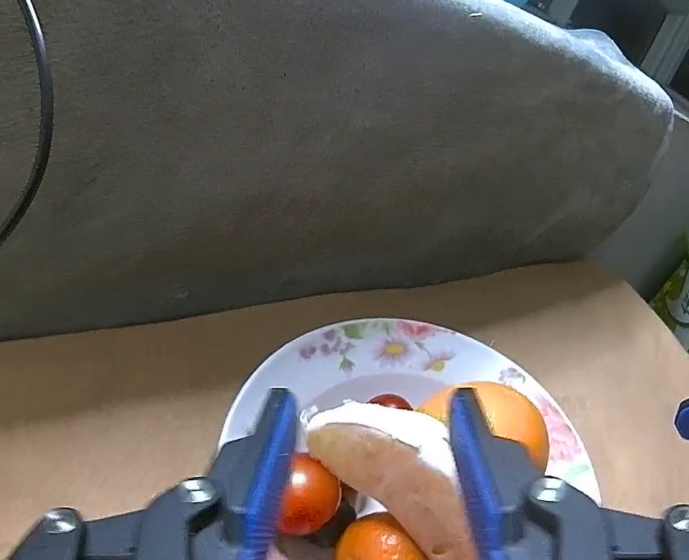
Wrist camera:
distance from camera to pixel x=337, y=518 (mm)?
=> 167 millimeters.
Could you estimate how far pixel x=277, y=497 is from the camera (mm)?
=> 87 millimeters.
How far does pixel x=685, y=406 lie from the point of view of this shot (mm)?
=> 138 millimeters.
